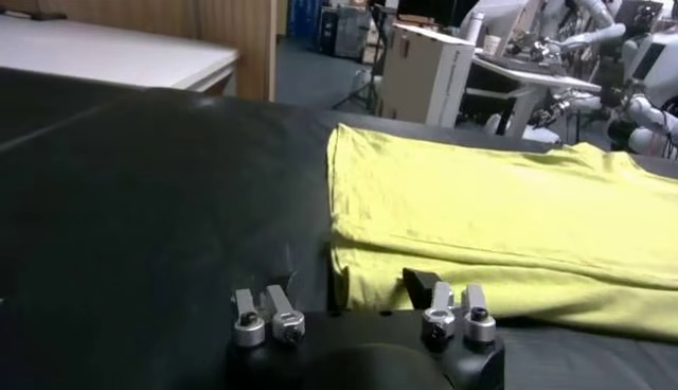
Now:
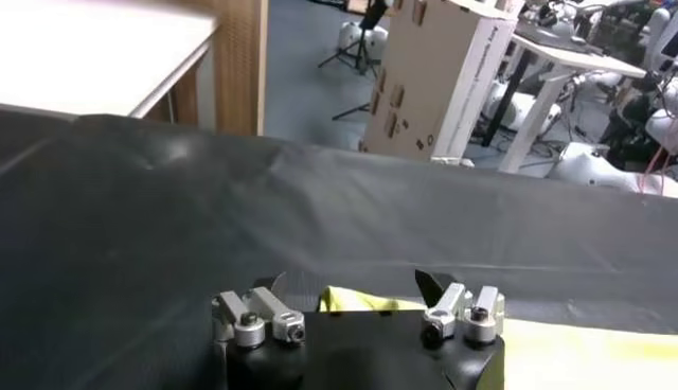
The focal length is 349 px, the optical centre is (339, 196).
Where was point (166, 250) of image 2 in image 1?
[197, 134]
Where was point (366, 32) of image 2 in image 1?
[374, 77]
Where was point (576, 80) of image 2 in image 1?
[561, 105]
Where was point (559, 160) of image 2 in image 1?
hidden
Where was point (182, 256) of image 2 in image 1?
[205, 136]
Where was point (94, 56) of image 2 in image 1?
[154, 67]
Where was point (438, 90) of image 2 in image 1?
[419, 106]
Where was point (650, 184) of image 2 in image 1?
hidden
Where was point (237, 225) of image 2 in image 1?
[237, 129]
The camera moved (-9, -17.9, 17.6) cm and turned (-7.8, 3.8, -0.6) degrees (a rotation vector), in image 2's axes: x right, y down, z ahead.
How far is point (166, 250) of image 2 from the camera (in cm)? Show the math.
Match in image 1: (197, 134)
Lens distortion: small
Without the rotation = (197, 134) rotated by (7.8, -3.8, 0.6) degrees = (165, 79)
Parallax in y = 79 − 250 = -171 px
Pixels from centre = 79 − 196 = -117 px
Depth = (focal length × move down − pixels from centre × move ahead) / parallax = (349 × (-17.9) − (-117) × 17.6) / (-171) = (-6247.1 − (-2059.2)) / (-171) = -4187.9 / (-171) = 24.5 cm
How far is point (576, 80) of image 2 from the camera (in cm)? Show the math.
Match in image 1: (561, 105)
Lens distortion: small
Without the rotation = (561, 105) rotated by (7.8, -3.8, 0.6) degrees = (540, 59)
Parallax in x = 540 − 576 = -36 px
Pixels from centre = 540 − 339 = 201 px
Depth = (focal length × move right − pixels from centre × move ahead) / parallax = (349 × (-9) − 201 × 17.6) / (-36) = (-3141 − 3537.6) / (-36) = -6678.6 / (-36) = 185.5 cm
